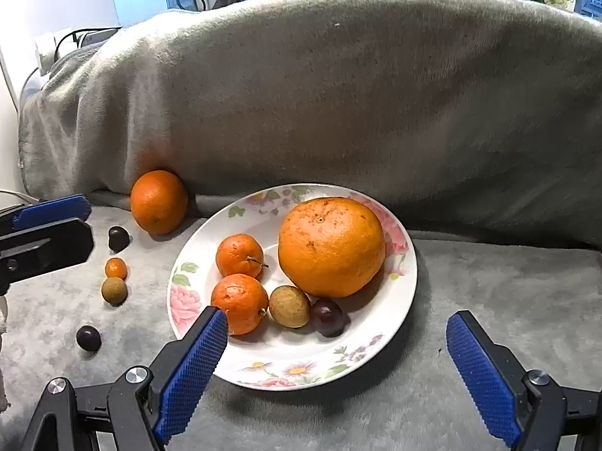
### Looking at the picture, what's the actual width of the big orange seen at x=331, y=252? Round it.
Maybe 7 cm.

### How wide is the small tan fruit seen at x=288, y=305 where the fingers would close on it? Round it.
3 cm wide.

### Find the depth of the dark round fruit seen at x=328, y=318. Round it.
That's 18 cm.

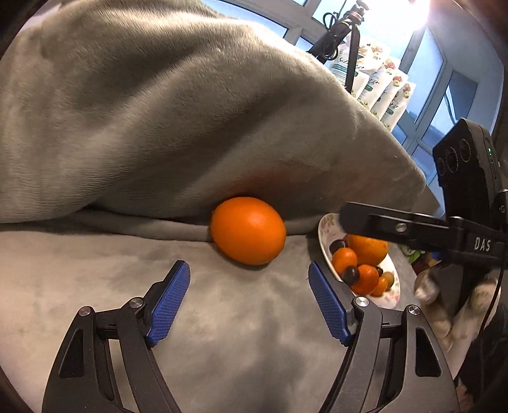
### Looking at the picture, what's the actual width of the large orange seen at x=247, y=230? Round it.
Maybe 7 cm.

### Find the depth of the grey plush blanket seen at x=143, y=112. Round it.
That's 9 cm.

